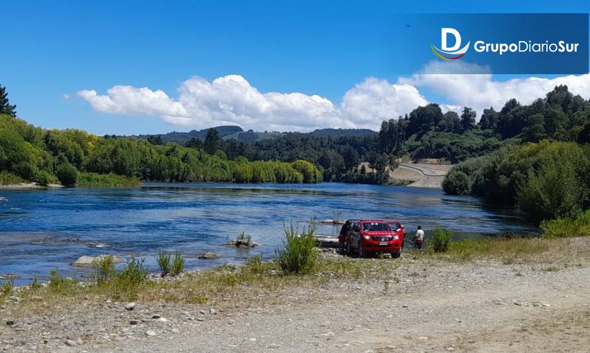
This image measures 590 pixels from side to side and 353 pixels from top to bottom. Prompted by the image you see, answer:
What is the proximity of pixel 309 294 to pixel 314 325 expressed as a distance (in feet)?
15.4

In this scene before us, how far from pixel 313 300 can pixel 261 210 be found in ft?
190

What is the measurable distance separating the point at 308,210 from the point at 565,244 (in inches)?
1858

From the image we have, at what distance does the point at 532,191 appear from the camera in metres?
53.5

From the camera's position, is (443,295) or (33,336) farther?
(443,295)

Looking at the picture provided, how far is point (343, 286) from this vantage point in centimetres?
1962

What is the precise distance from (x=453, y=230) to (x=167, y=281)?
39.2m

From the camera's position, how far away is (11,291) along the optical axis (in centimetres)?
1870

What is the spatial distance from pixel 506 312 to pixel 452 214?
65.5m

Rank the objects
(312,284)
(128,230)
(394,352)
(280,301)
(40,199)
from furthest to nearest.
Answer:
(40,199), (128,230), (312,284), (280,301), (394,352)

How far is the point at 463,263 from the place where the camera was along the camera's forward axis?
1065 inches

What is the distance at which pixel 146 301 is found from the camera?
53.4 ft

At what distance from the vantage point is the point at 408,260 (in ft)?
94.4

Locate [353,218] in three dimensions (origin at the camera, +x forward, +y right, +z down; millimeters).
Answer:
(66562, 7026, 5002)

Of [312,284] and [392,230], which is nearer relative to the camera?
[312,284]

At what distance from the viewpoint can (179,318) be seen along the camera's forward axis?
14055mm

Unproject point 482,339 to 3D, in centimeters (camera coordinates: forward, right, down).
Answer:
(1177, 396, 345)

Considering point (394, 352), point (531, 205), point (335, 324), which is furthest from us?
point (531, 205)

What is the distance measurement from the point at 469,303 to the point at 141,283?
36.2 feet

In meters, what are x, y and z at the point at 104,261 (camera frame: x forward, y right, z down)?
(22.22, -7.62, 3.42)

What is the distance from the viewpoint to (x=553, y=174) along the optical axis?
169 ft

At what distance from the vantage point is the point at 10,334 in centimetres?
1241

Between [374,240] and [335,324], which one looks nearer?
[335,324]
